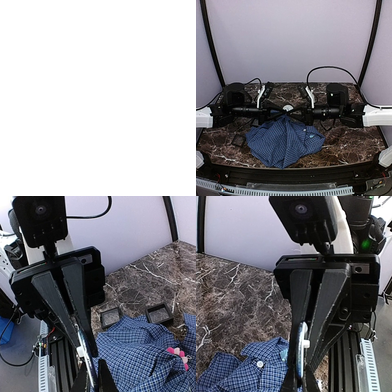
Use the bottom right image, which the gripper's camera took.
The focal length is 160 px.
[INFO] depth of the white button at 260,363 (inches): 10.6
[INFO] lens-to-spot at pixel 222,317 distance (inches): 17.3
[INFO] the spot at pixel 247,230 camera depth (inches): 27.0
